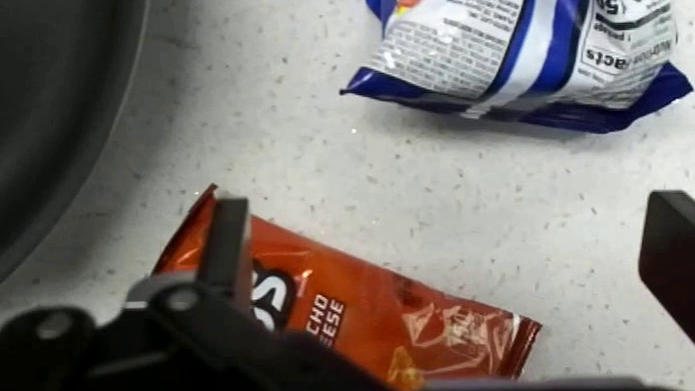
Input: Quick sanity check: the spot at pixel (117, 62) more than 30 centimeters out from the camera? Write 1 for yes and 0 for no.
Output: 0
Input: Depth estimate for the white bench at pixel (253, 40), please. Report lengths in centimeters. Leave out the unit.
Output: 26.5
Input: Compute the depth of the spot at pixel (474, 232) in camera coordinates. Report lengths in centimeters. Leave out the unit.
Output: 29.9
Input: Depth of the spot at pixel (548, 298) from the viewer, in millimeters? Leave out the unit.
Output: 312
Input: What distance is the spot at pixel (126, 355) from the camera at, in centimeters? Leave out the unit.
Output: 10.7
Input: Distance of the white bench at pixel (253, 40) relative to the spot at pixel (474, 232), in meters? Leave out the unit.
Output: 0.117
